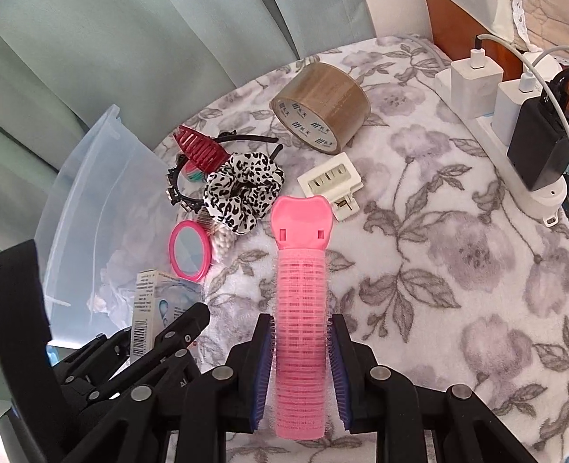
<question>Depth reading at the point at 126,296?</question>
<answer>Around 249 millimeters.</answer>
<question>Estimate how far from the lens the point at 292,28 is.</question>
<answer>Around 310 millimeters.</answer>
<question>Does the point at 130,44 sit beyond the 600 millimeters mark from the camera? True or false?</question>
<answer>False.</answer>
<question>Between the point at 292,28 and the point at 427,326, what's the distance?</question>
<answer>Around 400 millimeters.</answer>
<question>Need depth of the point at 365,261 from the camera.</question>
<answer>Around 210 millimeters.</answer>
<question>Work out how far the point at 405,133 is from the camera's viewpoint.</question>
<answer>Around 241 millimeters.</answer>
